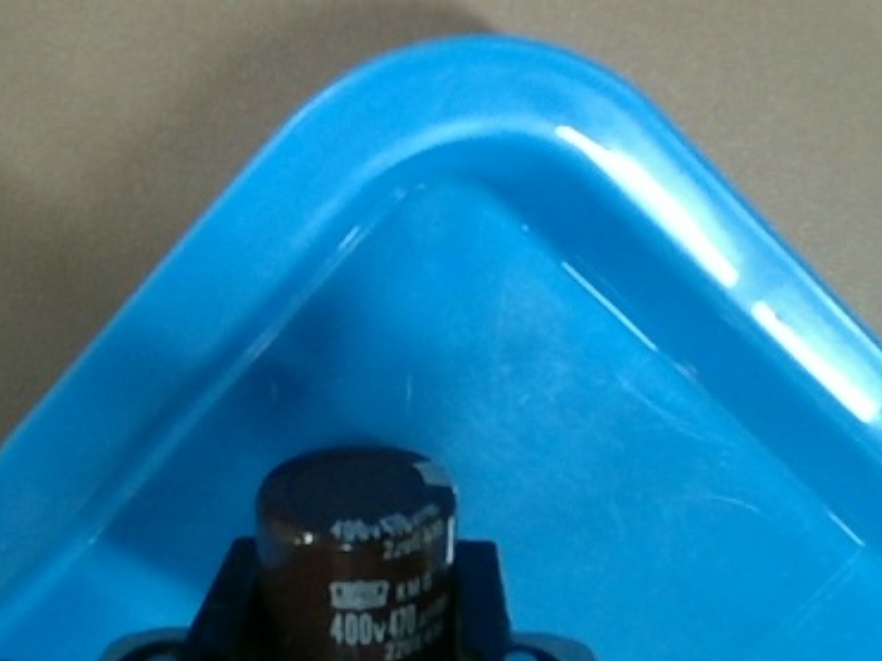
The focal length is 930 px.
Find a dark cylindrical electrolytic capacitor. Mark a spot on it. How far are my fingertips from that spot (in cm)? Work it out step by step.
Where the fingertips would meet: at (362, 627), depth: about 16.4 cm
Dark cylindrical electrolytic capacitor: at (356, 523), depth: about 12.5 cm
Forward = object depth - fingertip depth = 12.5 - 16.4 = -3.9 cm
Right of the fingertips: about 0.2 cm
Down from the fingertips: about -2.9 cm
Distance = sqrt(forward^2 + right^2 + down^2) = sqrt((-3.9)^2 + 0.2^2 + (-2.9)^2) = 4.9 cm
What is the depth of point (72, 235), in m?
0.152
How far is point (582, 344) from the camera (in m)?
0.166
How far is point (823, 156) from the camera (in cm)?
16.6
